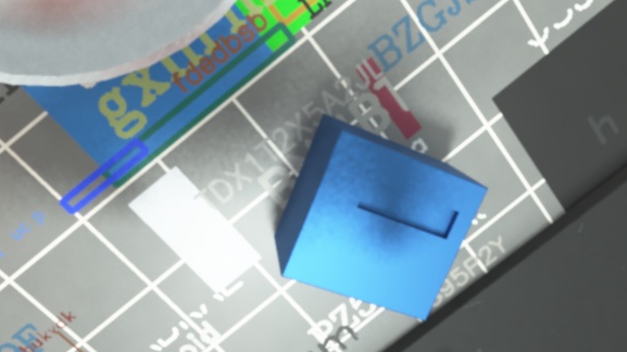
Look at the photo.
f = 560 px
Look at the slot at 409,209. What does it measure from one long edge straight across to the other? 1.2cm
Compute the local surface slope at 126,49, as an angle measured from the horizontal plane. 60 degrees
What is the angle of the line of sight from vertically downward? 15 degrees
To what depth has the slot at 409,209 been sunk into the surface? 0.4cm
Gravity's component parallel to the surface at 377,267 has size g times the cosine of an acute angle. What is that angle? 90 degrees
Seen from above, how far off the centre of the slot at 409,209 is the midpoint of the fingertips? 6.3cm
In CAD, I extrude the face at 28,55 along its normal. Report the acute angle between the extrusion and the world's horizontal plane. 31 degrees
